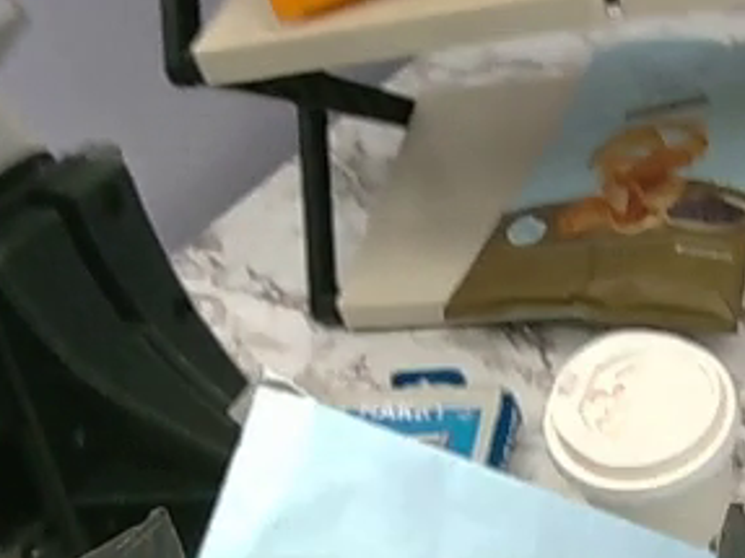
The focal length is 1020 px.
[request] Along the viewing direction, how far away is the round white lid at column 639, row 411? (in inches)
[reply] I'd say 18.2 in.
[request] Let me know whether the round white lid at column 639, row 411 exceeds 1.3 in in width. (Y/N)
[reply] Y
